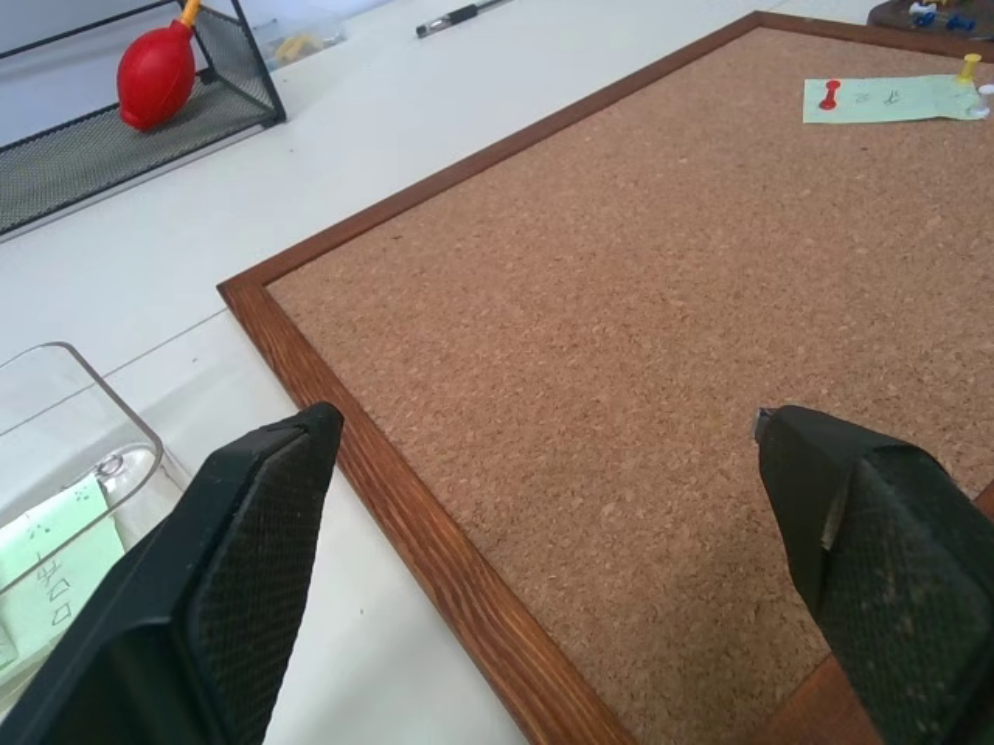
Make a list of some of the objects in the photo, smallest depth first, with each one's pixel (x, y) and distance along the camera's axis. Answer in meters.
green paper note: [34, 612]; 0.158 m
framed cork board: [549, 357]; 0.219 m
white push pin: [980, 109]; 0.279 m
green paper note: [881, 100]; 0.301 m
blue push pin: [955, 22]; 0.347 m
black mesh tray: [67, 165]; 0.439 m
red rubber air blower: [156, 76]; 0.448 m
clear plastic box: [298, 33]; 0.569 m

